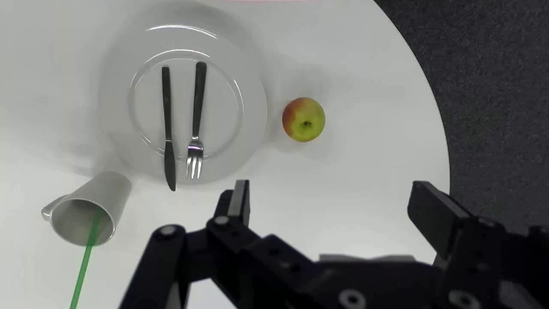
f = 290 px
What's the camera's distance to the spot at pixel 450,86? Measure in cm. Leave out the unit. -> 117.6
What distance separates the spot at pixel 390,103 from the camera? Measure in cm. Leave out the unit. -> 49.0
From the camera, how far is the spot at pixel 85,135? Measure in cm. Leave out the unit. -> 47.8
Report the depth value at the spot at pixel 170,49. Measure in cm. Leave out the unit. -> 42.9
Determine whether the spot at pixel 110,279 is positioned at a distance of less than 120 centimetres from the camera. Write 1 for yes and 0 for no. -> 1
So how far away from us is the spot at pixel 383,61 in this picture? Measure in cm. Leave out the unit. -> 46.1
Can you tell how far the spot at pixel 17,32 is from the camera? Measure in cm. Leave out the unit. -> 41.2
